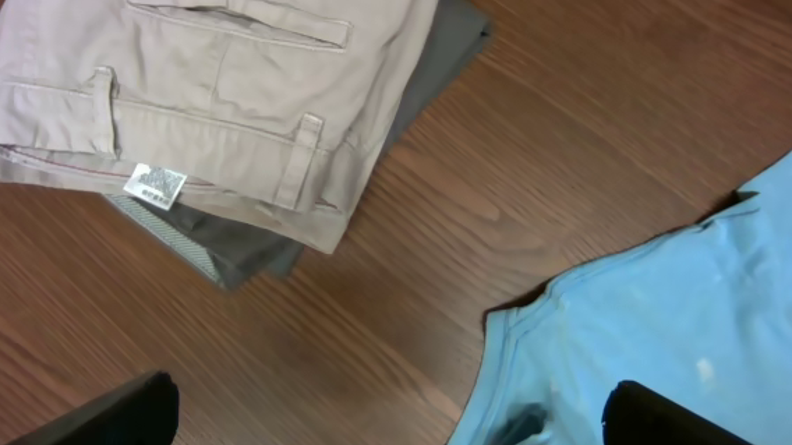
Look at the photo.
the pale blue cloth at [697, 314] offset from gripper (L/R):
Right: 20.8 cm
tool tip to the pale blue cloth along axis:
18.4 cm
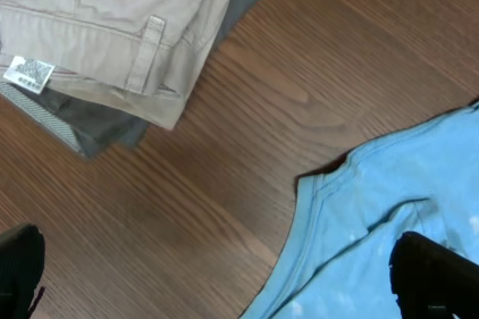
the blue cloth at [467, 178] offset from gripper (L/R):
Right: 20.7 cm
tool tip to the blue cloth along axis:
18.3 cm
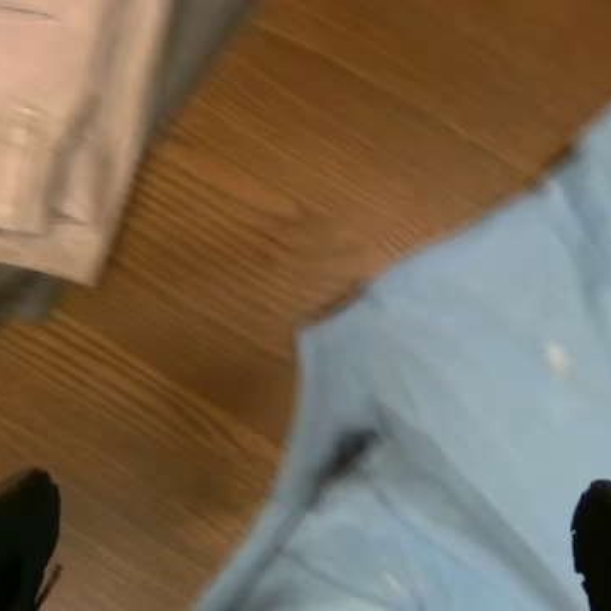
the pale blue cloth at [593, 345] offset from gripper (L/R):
Right: 15.9 cm
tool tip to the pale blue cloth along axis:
21.0 cm
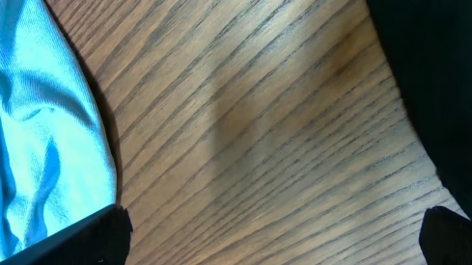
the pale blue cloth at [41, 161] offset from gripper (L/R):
Left: 13.7 cm
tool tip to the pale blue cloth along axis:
7.9 cm
